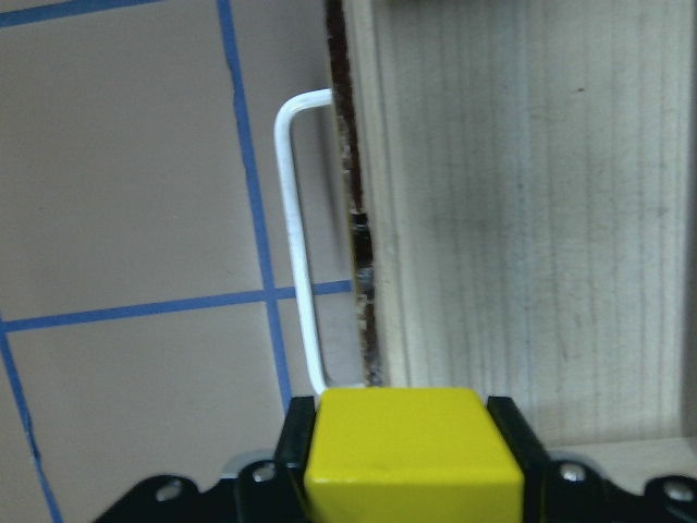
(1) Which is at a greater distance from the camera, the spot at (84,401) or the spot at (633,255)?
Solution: My answer is the spot at (84,401).
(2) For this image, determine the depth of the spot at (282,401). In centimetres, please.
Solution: The spot at (282,401) sits about 44.2 cm away.
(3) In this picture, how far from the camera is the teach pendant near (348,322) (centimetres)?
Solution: This image doesn't seem to have a teach pendant in it.
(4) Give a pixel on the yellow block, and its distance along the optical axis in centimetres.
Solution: (410,458), 11.9 cm
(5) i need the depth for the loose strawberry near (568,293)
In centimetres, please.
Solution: The camera can't see the loose strawberry from here.
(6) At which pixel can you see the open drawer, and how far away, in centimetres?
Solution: (523,219), 28.6 cm
